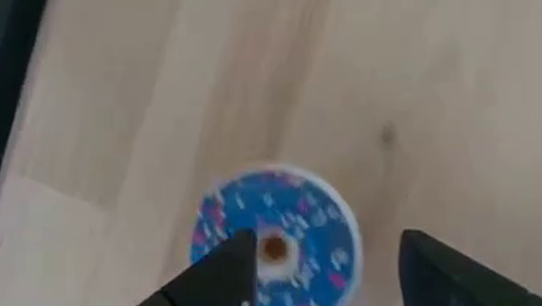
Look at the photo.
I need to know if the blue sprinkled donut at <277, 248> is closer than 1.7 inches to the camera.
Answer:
no
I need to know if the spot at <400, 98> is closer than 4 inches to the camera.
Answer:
no
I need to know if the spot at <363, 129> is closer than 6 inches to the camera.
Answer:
yes
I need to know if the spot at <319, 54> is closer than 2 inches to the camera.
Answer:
no
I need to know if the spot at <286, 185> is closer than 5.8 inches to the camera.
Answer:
yes
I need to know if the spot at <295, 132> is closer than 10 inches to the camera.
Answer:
yes
